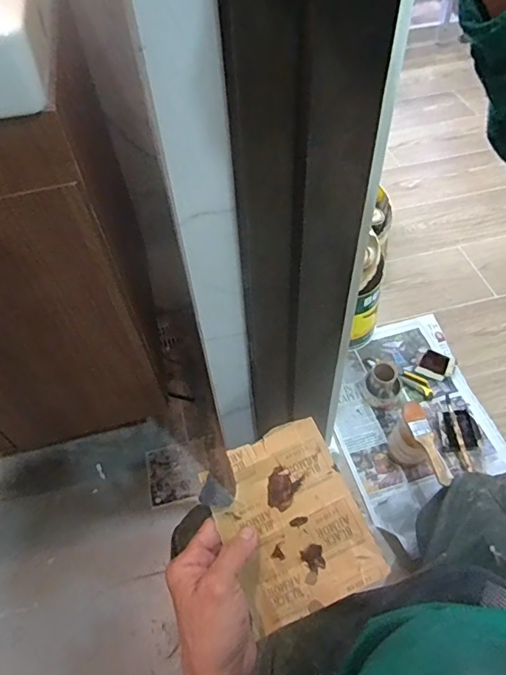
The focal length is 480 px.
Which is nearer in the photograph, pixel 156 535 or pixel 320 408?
pixel 320 408

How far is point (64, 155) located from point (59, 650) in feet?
2.736

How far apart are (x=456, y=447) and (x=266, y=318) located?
2.201 ft

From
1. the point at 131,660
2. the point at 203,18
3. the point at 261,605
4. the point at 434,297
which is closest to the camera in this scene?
the point at 203,18

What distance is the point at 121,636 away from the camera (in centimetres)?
86.0

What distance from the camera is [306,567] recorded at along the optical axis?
38.8 centimetres

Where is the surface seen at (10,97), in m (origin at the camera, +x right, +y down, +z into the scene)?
(-0.215, -0.213, 0.427)

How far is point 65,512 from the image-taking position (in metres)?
0.990

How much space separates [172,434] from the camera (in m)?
1.093

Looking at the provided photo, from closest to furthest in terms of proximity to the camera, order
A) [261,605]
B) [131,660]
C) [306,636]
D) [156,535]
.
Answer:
[261,605] < [306,636] < [131,660] < [156,535]

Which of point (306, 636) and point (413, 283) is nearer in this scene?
point (306, 636)

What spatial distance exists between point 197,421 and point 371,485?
0.406 metres

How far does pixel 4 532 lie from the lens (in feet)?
3.152

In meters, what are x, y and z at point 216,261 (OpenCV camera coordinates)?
(-0.035, -0.072, 0.458)

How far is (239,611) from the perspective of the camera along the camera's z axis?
0.343 meters

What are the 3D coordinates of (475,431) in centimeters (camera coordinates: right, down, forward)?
(47.3, 20.0, 102.2)

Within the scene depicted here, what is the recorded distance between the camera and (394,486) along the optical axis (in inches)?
38.03

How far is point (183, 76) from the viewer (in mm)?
316

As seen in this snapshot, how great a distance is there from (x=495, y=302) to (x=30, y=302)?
3.598 ft

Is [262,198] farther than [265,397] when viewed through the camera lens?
No

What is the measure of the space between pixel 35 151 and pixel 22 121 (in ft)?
0.093

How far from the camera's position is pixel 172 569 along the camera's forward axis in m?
0.368

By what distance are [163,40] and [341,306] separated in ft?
1.003
